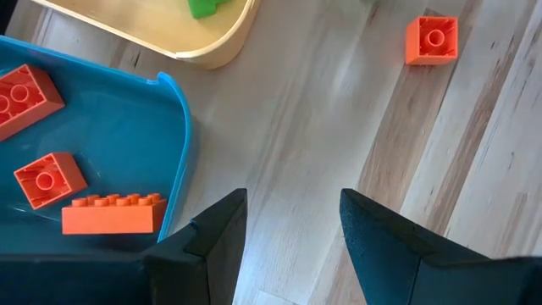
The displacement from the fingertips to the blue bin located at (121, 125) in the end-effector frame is 0.136 m to the left, 0.001 m up and 0.123 m forward.
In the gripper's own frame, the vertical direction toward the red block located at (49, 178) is down.
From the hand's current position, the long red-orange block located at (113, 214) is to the left.
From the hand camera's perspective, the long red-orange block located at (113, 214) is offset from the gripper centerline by 0.051 m down.
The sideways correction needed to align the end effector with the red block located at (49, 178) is 0.182 m to the left.
